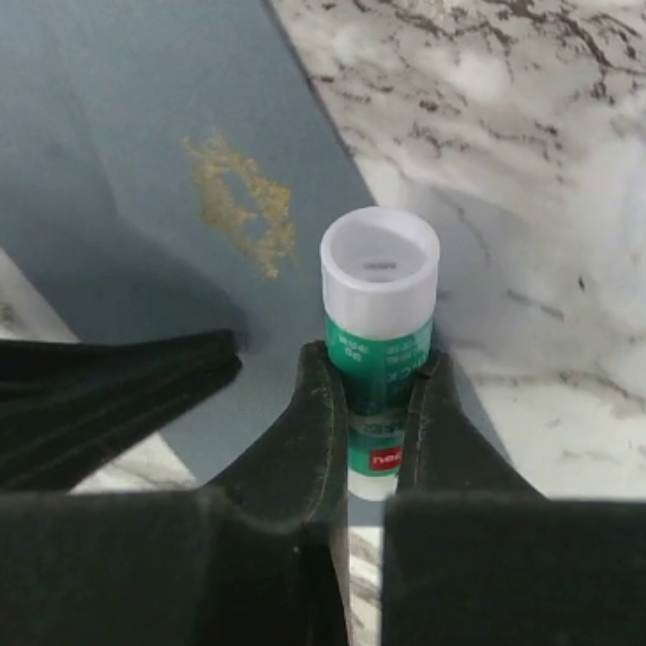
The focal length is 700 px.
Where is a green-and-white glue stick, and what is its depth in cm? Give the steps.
Position in the image: (376, 249)
Endpoints: (327, 340), (429, 340)
Span in the image = 429 - 327 = 102 px
Actual span ≈ 1.8 cm
Depth = focal length × actual span / span in the image = 700 × 1.8 / 102 = 12.4 cm
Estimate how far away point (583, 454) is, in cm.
16.6
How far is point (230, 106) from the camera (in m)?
0.13
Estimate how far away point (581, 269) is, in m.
0.13
